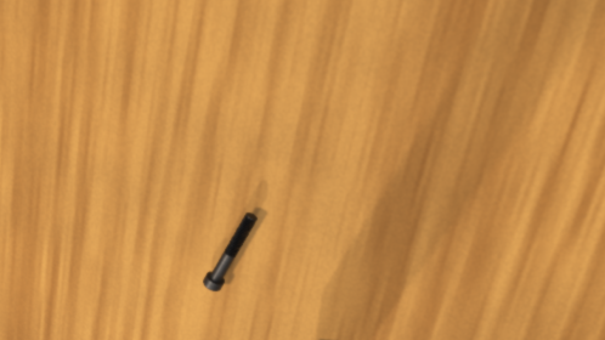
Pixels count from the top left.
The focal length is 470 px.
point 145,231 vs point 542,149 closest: Point 542,149.
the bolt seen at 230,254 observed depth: 0.107 m.
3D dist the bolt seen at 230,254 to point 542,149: 0.069 m.
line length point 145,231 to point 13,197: 0.036 m.
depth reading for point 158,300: 0.117 m.
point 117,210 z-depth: 0.115 m.
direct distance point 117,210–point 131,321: 0.029 m.
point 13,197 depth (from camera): 0.120 m.
